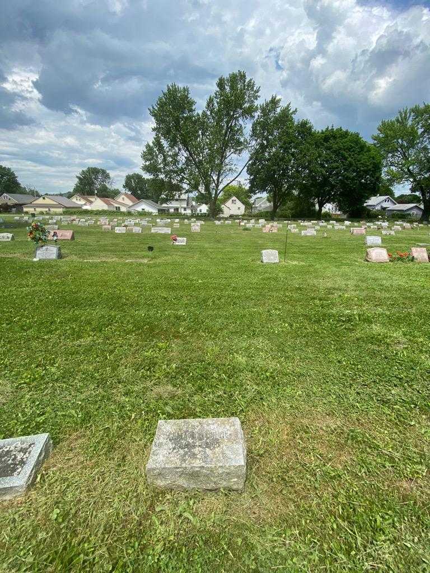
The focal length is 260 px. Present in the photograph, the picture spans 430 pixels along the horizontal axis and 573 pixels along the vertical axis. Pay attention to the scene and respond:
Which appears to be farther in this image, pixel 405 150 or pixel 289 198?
pixel 289 198

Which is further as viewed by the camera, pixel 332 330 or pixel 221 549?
pixel 332 330

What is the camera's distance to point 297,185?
151ft

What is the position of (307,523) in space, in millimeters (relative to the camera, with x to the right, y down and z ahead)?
(682, 1745, 1919)

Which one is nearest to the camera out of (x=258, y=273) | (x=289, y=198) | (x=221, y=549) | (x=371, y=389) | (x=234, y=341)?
(x=221, y=549)

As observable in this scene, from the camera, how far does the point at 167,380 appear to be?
3475mm

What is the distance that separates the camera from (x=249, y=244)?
16.2 metres

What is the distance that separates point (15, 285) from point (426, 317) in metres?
10.0

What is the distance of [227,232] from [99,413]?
71.4ft

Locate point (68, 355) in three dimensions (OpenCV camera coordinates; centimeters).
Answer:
(-224, 106, 399)

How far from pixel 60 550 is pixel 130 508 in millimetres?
467

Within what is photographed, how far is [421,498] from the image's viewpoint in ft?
6.81

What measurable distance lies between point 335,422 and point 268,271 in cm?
659

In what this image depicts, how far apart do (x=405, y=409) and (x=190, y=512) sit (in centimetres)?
254

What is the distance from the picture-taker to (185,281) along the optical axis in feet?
25.5

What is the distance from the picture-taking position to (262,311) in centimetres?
558

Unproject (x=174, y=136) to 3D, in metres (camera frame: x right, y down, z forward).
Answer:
(-6.36, -23.57, 40.88)

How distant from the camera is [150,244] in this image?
14844mm

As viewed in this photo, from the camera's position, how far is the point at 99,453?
2.45m

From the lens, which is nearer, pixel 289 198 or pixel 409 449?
pixel 409 449

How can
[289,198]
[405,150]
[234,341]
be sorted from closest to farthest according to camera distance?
[234,341]
[405,150]
[289,198]

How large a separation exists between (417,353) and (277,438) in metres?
2.84

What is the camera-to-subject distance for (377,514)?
6.42 ft
